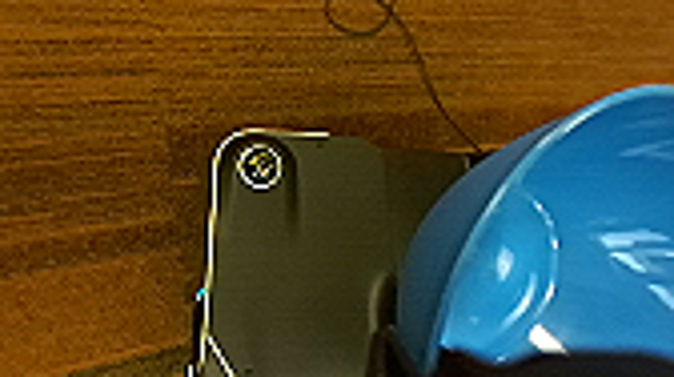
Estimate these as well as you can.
Q1. I'd like the distance from the camera to pixel (150,118). No need to be exact.
A1. 70 cm or so.

Q2. If I'm looking through this camera, how far away is pixel (134,34)? No need to be exact.
A2. 73 cm or so.

Q3. From the camera's point of view, is pixel (339,50) or pixel (595,162) farther away?
A3. Pixel (339,50), I'd say.

Q4. Please report the distance between the lens and pixel (559,106). No need to be exact.
A4. Pixel (559,106) sits about 103 cm away.

Q5. Need to know the nearer one: pixel (10,270) or pixel (443,46).
A5. Pixel (10,270), I think.

